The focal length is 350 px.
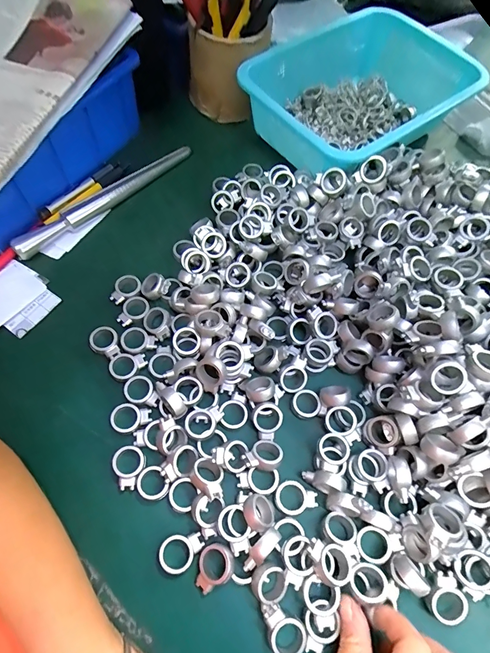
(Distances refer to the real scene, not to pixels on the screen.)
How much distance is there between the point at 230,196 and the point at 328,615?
1.311 ft

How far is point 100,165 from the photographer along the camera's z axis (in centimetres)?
44.9

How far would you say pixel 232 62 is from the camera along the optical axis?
437 millimetres

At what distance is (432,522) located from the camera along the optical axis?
0.828 ft

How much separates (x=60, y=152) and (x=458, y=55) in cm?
48.4

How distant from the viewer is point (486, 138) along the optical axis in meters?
0.51

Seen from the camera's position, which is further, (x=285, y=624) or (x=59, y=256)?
(x=59, y=256)

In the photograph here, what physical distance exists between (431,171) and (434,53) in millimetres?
210

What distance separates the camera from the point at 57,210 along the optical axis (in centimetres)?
40.6

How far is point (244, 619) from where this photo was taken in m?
0.24

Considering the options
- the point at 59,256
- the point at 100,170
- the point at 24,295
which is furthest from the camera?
the point at 100,170

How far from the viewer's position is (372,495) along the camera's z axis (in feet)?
0.94

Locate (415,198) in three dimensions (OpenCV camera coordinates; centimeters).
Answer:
(18.3, -13.5, 40.6)

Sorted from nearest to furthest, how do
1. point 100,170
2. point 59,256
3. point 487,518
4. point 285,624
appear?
point 285,624 < point 487,518 < point 59,256 < point 100,170

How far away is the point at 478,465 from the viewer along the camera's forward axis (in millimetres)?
259

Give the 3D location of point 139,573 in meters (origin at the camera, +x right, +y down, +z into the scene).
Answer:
(-0.080, 0.186, 0.247)

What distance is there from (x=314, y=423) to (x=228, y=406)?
80mm

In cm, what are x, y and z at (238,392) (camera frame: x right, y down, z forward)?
(-0.7, 6.3, 32.2)

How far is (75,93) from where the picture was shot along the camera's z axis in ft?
1.18

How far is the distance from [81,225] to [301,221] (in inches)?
9.84

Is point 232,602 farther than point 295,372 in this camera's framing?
No

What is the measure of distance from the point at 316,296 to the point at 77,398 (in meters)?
0.24

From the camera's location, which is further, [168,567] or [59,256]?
[59,256]
